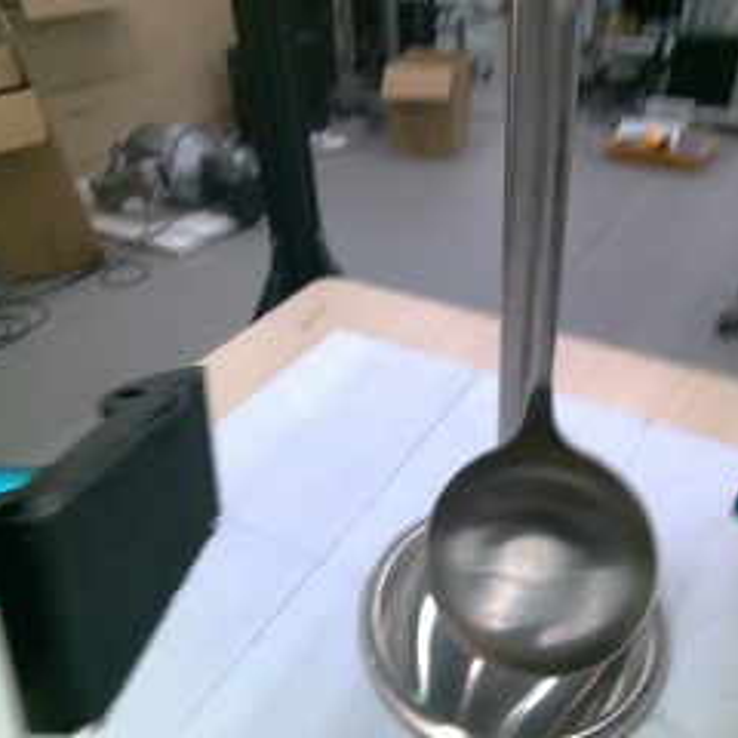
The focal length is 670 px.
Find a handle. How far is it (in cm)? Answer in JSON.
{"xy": [524, 324], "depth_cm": 22.6}
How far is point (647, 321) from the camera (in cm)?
175.1
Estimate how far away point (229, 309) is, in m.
1.823
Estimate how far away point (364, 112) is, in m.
3.377
